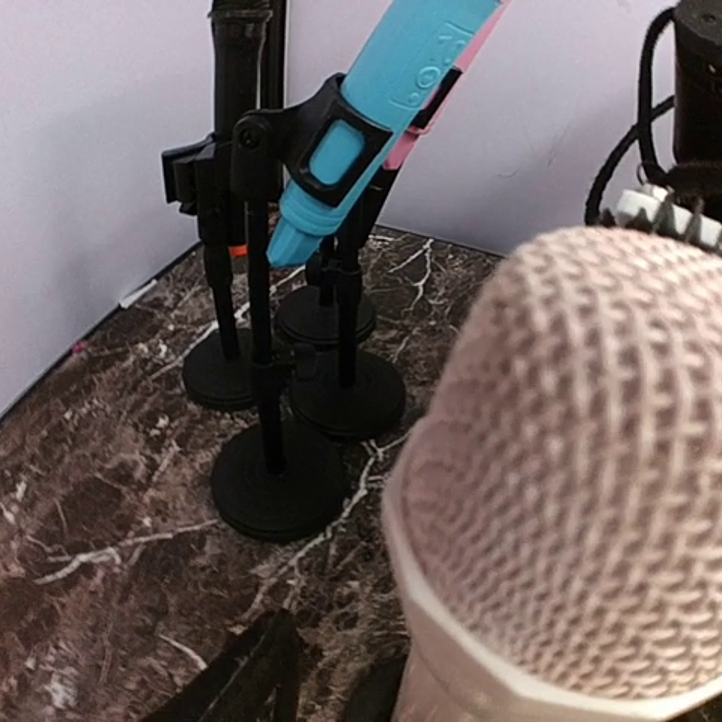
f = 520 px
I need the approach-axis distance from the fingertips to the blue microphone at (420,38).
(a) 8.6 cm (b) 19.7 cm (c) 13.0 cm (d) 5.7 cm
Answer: (c)
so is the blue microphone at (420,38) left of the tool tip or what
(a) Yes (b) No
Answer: (a)
